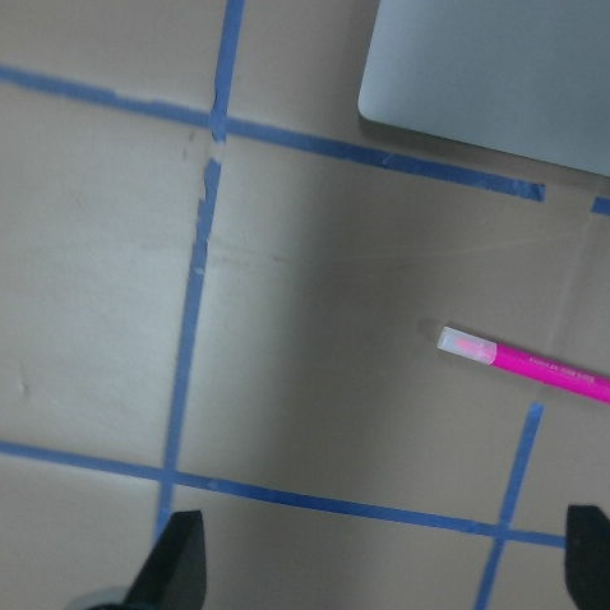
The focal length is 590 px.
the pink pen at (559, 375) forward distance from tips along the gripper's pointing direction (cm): 23.3
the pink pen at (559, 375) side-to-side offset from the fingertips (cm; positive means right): 13.4
